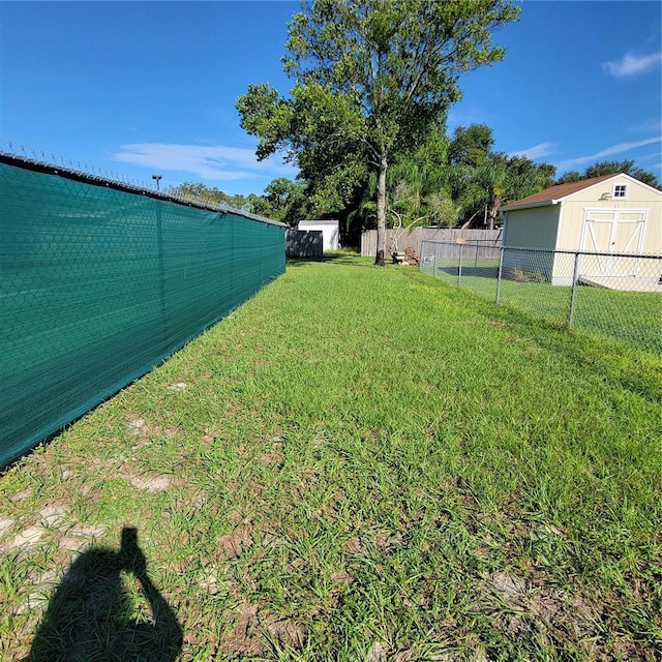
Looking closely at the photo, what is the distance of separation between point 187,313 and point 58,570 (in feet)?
11.6

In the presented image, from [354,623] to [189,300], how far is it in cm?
421

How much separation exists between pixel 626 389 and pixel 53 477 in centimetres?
441

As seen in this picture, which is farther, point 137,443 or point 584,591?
point 137,443

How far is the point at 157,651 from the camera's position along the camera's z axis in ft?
4.43

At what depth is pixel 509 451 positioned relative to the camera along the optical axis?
2.53m

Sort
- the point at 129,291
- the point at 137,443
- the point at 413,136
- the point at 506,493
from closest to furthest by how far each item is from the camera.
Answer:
the point at 506,493 < the point at 137,443 < the point at 129,291 < the point at 413,136

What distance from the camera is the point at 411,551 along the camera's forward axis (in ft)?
5.77

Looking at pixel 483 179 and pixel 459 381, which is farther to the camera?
pixel 483 179

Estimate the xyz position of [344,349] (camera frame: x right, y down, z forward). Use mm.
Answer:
(163, 211, 4680)

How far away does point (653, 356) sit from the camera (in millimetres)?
4602

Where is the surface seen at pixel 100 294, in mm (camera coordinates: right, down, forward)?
(-1727, -275, 3016)

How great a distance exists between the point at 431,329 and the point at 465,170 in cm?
2999

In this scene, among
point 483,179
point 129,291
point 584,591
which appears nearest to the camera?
point 584,591

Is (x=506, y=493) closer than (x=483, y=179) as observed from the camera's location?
Yes

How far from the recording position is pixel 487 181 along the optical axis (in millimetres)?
31297

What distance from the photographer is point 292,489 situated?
2.17 m

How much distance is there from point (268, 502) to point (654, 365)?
4.39m

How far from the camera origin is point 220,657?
52.7 inches

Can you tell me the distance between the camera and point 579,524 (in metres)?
1.91

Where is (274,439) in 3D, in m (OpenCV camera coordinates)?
(-0.38, 0.72, 2.70)

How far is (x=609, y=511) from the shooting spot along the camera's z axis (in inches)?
78.7

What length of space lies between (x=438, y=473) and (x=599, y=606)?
2.98 ft
